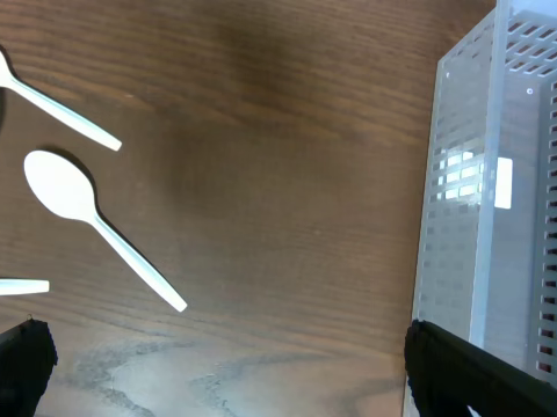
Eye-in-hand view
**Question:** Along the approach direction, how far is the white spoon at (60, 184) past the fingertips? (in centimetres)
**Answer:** Still 20.5 centimetres.

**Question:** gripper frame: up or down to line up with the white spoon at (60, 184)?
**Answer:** You'd move down.

